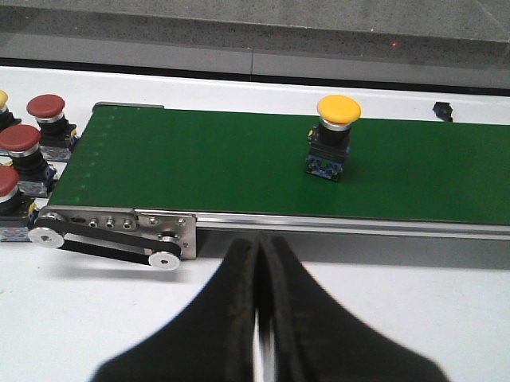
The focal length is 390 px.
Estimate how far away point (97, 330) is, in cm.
33.2
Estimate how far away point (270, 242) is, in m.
0.109
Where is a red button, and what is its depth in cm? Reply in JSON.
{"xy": [46, 105], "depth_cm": 42.4}
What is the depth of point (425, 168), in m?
0.396
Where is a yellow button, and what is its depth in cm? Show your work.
Location: (337, 109)
Opposite edges: (317, 109), (360, 109)
Size in the image = 360 − 317 = 43 px
Physical size ≈ 3.7 cm
Depth = focal length × physical size ÷ size in the image = 390 × 3.7 ÷ 43 = 33.6 cm
